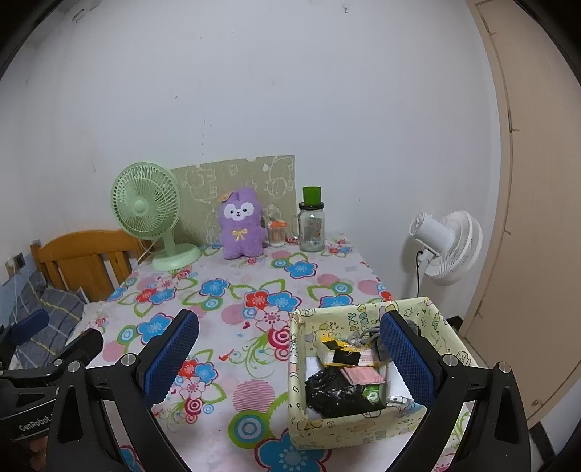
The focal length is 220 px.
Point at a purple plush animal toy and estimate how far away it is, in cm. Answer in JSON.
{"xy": [243, 235], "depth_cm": 62.9}
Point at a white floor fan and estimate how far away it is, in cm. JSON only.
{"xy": [450, 241], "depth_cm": 62.2}
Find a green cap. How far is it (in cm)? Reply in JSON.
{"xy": [311, 194], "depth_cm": 59.9}
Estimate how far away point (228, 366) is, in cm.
29.8
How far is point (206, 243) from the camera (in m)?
0.770
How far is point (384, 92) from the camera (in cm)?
59.6
